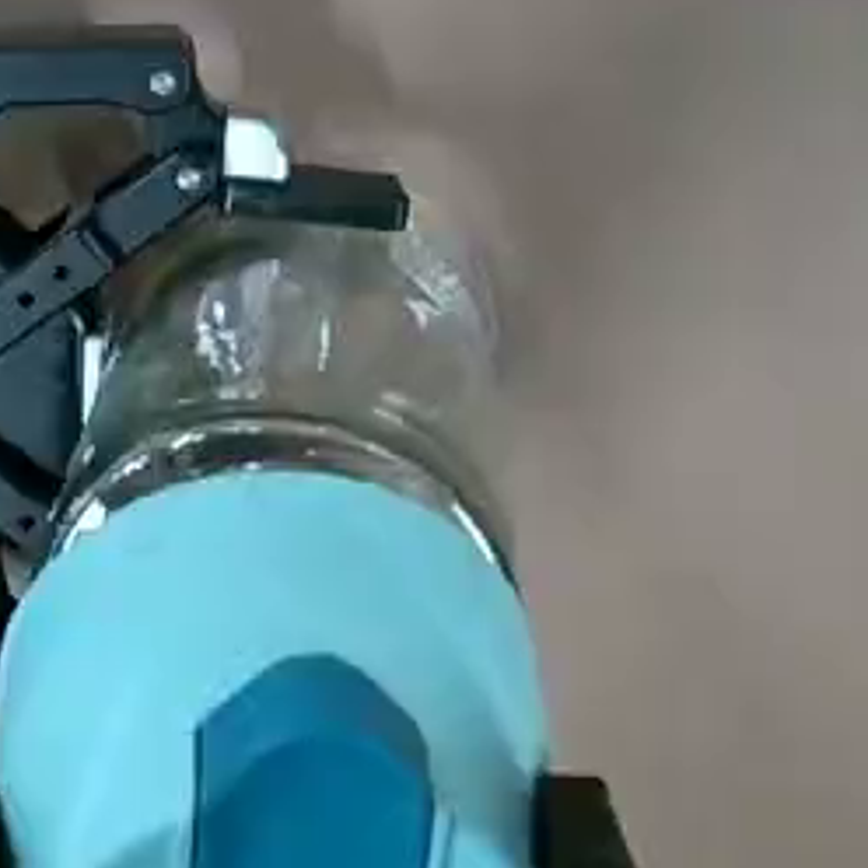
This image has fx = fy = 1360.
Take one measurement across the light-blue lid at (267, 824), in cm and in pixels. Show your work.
Actual size ≈ 5.0 cm
Opposite edges: (8, 824), (530, 824)
Apparent size = 530 − 8 = 522 px
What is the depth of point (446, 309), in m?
0.289
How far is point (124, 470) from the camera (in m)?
0.169
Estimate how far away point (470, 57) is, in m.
0.305
